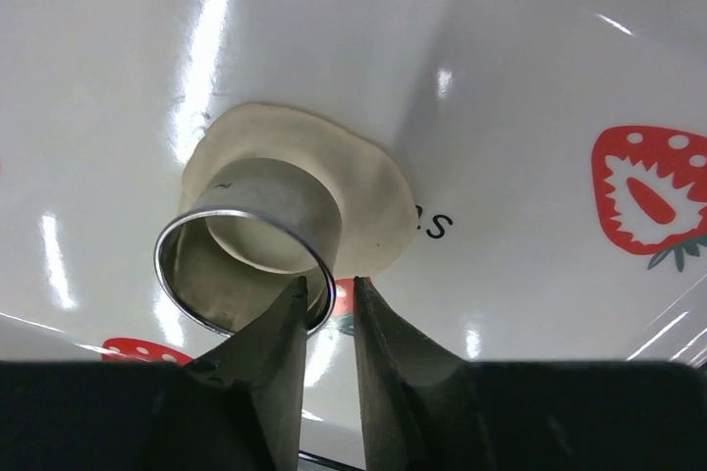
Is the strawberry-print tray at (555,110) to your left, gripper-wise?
no

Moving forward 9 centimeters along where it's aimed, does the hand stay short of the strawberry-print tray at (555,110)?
no

